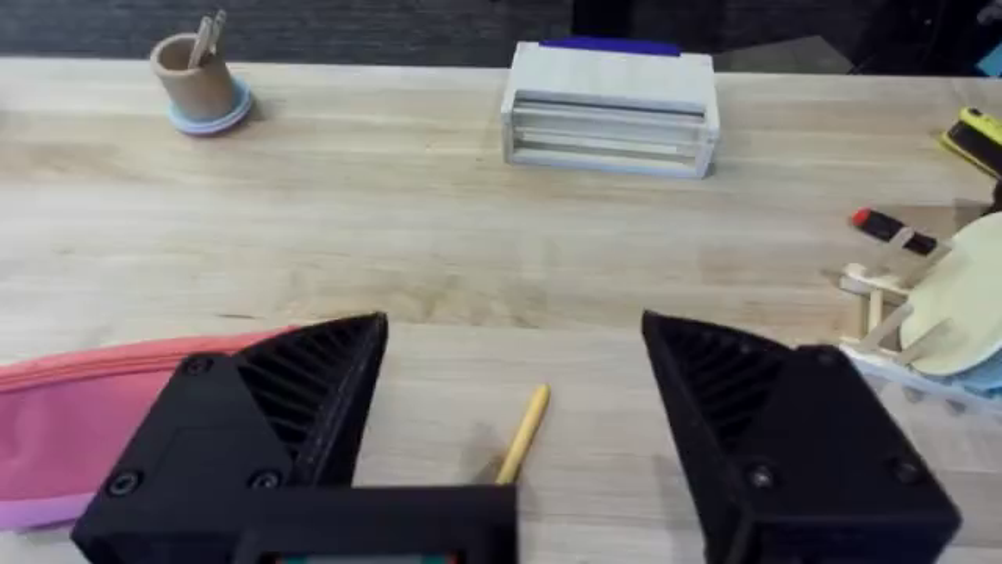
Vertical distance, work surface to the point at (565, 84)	5.6 cm.
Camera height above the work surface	38.5 cm.
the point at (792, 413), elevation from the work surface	29.0 cm.
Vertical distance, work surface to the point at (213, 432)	29.2 cm.
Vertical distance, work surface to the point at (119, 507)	29.9 cm.
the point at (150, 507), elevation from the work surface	29.9 cm.
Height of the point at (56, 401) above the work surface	8.1 cm.
